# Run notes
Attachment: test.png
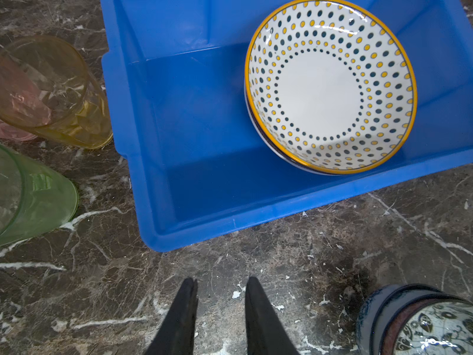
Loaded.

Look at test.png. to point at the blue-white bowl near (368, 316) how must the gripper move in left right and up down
Right 15.5 cm, down 12.3 cm.
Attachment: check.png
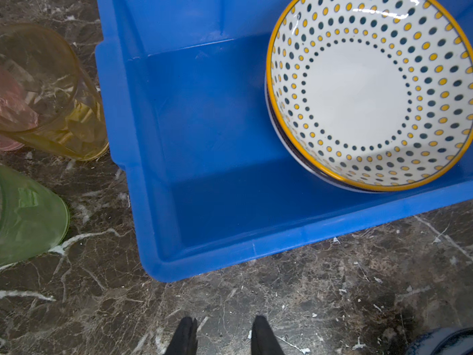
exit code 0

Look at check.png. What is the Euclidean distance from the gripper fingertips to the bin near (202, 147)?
19.4 cm.
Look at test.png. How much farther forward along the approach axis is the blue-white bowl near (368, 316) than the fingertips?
6.0 cm.
